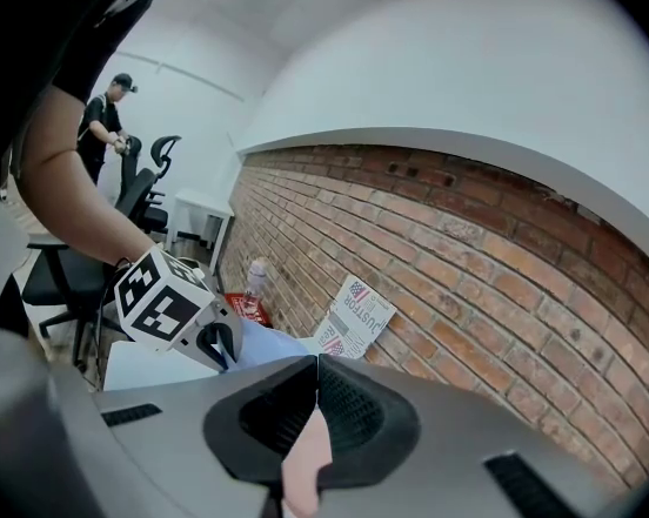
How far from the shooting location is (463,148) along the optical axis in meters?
0.378

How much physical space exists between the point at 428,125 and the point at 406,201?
249mm

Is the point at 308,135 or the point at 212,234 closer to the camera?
the point at 308,135

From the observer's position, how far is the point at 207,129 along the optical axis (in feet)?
6.581

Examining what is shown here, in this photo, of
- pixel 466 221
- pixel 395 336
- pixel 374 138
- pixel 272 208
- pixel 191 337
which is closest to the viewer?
pixel 191 337

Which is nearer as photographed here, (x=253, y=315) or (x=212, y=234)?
(x=253, y=315)

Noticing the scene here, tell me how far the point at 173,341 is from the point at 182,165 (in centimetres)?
304.9

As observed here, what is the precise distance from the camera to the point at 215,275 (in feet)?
6.765

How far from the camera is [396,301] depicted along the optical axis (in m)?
0.523

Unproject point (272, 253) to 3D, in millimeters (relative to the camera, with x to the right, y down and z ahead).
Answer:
(-345, -40, 1144)

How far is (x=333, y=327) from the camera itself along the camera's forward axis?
0.608 metres

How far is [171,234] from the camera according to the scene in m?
1.643

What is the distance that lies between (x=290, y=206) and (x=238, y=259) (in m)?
0.866

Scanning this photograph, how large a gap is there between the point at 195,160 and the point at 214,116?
73.0 centimetres

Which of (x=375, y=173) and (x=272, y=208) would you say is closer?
(x=375, y=173)

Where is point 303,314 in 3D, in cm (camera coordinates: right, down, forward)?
(-9.6, 26.0, 80.9)

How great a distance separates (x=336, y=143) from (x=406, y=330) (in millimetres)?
898

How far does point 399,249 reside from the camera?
55.4 centimetres

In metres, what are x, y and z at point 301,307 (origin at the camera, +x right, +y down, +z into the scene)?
(-0.109, 0.232, 0.831)

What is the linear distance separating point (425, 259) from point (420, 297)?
11.4 centimetres

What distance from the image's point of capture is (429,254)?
482 mm

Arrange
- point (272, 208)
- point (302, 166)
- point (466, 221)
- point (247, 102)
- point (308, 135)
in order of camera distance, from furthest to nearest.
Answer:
point (247, 102), point (272, 208), point (302, 166), point (308, 135), point (466, 221)

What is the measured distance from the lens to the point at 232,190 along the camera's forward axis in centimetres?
247.8
